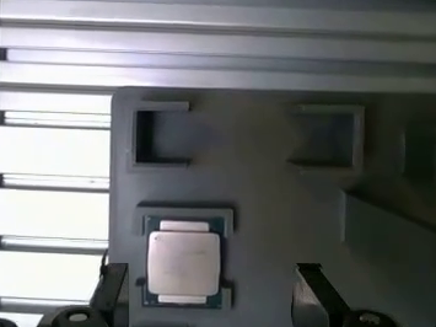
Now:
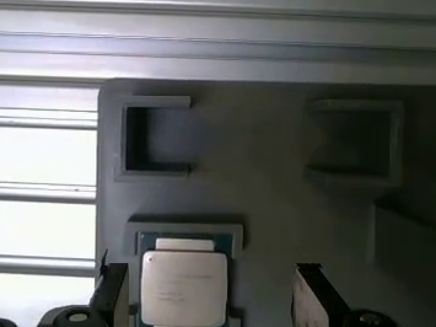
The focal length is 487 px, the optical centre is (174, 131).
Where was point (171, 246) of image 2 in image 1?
[173, 227]
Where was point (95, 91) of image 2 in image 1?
[108, 97]
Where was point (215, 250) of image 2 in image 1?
[210, 230]
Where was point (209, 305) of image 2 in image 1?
[205, 277]
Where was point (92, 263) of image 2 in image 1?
[105, 244]
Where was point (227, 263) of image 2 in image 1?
[220, 242]
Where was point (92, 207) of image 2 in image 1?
[106, 195]
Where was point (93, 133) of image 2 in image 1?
[107, 132]
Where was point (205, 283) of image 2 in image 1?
[202, 258]
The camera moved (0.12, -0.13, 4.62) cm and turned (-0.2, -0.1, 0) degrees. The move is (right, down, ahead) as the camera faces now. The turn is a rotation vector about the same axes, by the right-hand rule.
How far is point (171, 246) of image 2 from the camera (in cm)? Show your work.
Match in image 1: (173, 227)
Lens distortion: small
With the camera's turn undone = (173, 227) rotated by (0.2, 0.1, 0) degrees = (174, 225)
Shift in y = 225 − 246 = -21 px
Pixels from centre = 225 − 131 = 94 px
Depth = (focal length × move down − pixels from centre × move ahead) ÷ shift = (487 × (-0.13) − 94 × 4.62) ÷ (-21) = (-63.31 − 434.28) ÷ (-21) = -497.59 ÷ (-21) = 23.7 cm
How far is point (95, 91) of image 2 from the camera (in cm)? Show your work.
Match in image 1: (108, 97)
Lens distortion: small
With the camera's turn undone = (108, 97) rotated by (0.2, 0.1, 0) degrees = (109, 95)
Shift in x = 109 − 95 = 14 px
Pixels from centre = 109 − 174 = -65 px
Depth = (focal length × move right − pixels from centre × move ahead) ÷ shift = (487 × 0.12 − (-65) × 4.62) ÷ 14 = (58.44 − (-300.3)) ÷ 14 = 358.74 ÷ 14 = 25.6 cm
